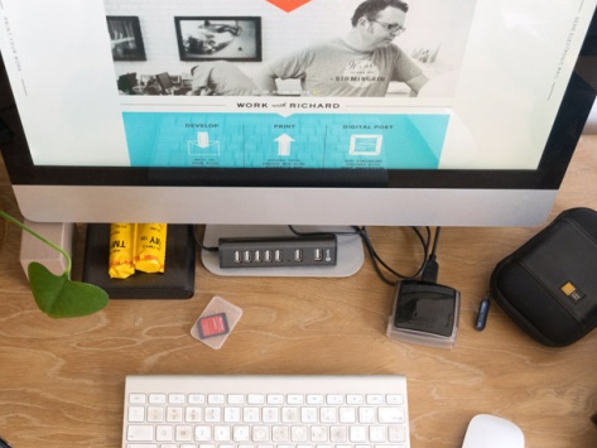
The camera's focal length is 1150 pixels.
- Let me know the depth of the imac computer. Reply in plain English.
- From the lens, the imac computer is about 964 millimeters away.
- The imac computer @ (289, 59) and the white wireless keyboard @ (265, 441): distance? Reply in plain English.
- The direct distance between the imac computer @ (289, 59) and the white wireless keyboard @ (265, 441) works out to 370 millimeters.
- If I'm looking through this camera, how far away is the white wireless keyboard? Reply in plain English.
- In camera coordinates, the white wireless keyboard has a depth of 1091 millimeters.
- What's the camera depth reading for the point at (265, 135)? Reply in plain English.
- Seen from the camera, the point at (265, 135) lies at a depth of 1033 millimeters.
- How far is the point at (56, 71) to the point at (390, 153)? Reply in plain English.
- The straight-line distance between the point at (56, 71) and the point at (390, 153) is 309 millimeters.
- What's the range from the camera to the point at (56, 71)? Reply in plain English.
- The photo places the point at (56, 71) at a depth of 984 millimeters.
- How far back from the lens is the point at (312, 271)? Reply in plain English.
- The point at (312, 271) sits 1190 millimeters from the camera.
